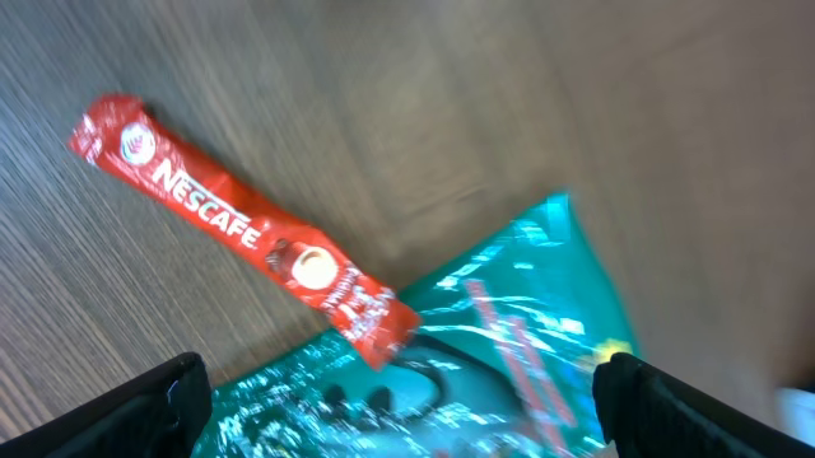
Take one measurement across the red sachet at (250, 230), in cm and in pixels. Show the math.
True size ≈ 15.4 cm
Endpoints: (88, 112), (405, 342)
Size in pixels = √((405 − 88)² + (342 − 112)²) = 392 px
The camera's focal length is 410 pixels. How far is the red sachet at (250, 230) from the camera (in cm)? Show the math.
Depth = focal length × true size / size in pixels = 410 × 15.4 / 392 = 16.1 cm
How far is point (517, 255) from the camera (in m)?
0.188
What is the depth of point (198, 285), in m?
0.181
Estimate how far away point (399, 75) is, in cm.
17.7
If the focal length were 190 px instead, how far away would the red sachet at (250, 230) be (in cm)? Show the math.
Depth = focal length × true size / size in pixels = 190 × 15.4 / 392 = 7.5 cm
